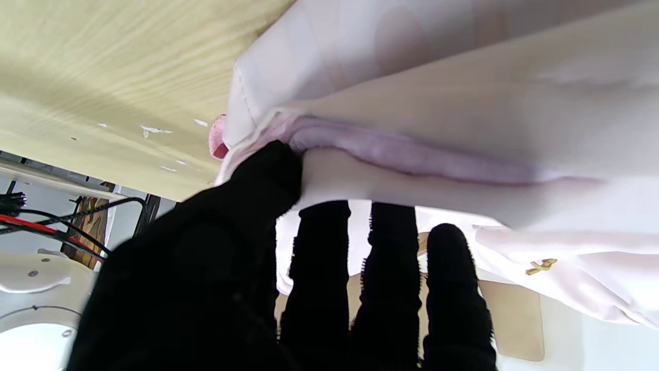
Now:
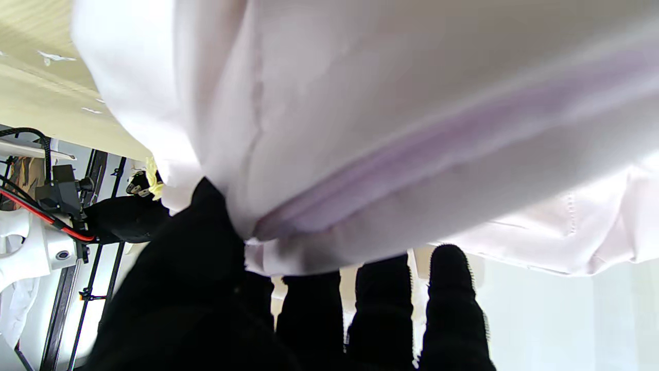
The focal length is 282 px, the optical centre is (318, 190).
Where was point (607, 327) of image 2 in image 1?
out of view
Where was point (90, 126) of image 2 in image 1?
[162, 180]
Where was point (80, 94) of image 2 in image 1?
[165, 157]
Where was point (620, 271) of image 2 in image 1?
out of view
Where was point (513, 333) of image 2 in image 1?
out of view
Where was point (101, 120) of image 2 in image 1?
[174, 176]
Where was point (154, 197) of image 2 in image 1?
hidden
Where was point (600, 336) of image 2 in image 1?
out of view
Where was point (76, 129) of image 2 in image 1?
[148, 181]
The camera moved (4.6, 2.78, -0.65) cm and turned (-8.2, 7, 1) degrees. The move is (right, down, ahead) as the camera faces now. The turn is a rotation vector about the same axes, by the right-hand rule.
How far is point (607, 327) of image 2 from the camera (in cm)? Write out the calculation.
Same point in image 1: out of view, so can't triangulate
Estimated depth ≈ 41.4 cm
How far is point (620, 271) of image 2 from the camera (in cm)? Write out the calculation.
Same point in image 1: out of view, so can't triangulate
Estimated depth ≈ 42.2 cm
